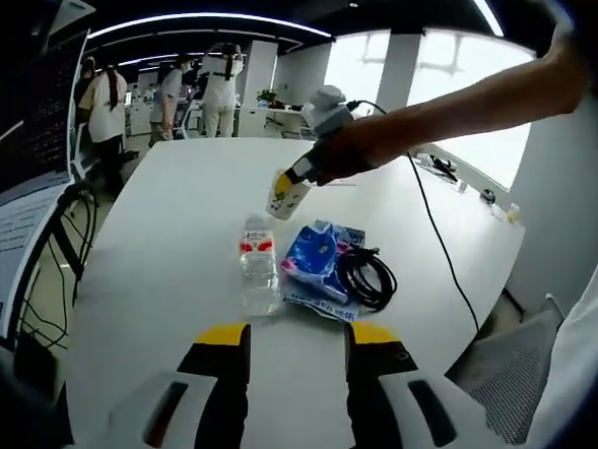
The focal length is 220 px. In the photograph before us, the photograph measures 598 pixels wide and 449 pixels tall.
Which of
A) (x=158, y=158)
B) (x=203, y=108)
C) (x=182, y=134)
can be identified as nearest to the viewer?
(x=158, y=158)

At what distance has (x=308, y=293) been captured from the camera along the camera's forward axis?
28.0 centimetres

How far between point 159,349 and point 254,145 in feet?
2.908

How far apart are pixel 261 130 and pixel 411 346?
3.424 meters

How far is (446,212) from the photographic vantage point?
695mm

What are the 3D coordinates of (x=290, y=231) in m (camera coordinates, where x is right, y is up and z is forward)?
(-0.016, -0.013, 0.415)

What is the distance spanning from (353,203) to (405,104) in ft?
9.334

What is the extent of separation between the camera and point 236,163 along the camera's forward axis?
0.685 m

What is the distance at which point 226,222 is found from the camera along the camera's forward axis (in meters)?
0.402

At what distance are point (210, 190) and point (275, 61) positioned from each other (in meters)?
6.069

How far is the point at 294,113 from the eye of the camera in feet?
10.596

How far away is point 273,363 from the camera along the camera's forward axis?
20.3 cm

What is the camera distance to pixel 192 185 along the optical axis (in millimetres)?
507

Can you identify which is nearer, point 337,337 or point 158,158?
point 337,337

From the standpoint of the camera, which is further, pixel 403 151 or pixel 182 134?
pixel 182 134

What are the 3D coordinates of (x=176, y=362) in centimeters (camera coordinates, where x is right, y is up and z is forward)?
(-13.8, -15.2, 17.3)

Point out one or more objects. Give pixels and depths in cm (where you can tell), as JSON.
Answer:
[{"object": "blue tissue pack", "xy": [317, 264], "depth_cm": 31.2}, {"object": "mesh chair", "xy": [499, 380]}, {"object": "black cord", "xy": [439, 242]}, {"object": "coiled black cable", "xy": [363, 276]}, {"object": "clear water bottle", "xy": [258, 265]}, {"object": "table", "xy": [185, 202], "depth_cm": 43.5}]

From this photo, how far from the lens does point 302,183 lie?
1.154 ft
